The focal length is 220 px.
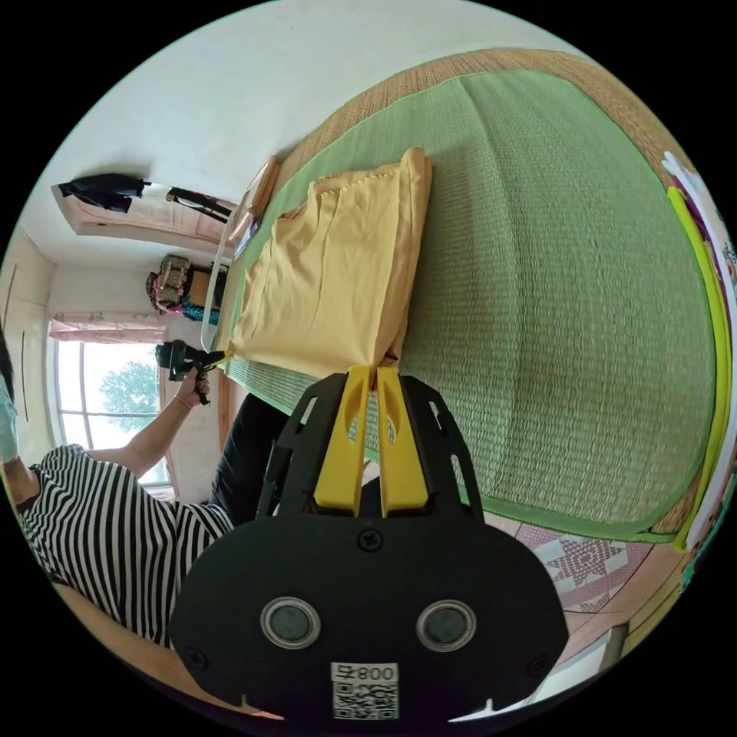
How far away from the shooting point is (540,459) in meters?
0.174

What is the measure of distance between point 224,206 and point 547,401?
222.7 cm

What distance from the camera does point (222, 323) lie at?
115.6cm

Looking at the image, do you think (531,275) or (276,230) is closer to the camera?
(531,275)

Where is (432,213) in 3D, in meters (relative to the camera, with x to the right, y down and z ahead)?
(0.090, -0.247, 0.266)

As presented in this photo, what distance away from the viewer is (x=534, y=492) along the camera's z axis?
171 mm

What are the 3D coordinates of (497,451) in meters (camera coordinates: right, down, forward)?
(0.135, 0.081, 0.204)

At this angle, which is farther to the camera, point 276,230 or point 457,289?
point 276,230

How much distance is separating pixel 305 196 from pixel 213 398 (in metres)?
3.992

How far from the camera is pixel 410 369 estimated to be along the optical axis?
0.287 meters

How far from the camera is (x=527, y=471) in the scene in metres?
0.180

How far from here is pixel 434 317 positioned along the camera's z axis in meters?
0.269

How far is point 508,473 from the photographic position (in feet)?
0.631

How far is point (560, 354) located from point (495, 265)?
0.418 ft

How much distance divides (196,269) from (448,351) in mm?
3881

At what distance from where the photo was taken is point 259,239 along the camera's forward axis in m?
0.826

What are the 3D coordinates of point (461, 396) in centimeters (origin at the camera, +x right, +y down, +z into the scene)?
(10.3, 2.4, 24.0)

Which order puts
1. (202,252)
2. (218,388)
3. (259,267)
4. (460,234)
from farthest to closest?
(218,388) > (202,252) > (259,267) > (460,234)

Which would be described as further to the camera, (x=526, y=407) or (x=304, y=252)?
(x=304, y=252)

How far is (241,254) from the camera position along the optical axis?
1.053 meters

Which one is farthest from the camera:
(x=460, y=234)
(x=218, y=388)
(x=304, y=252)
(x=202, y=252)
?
(x=218, y=388)

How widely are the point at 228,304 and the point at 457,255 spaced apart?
4.375ft

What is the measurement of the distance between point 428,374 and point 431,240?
0.196 meters
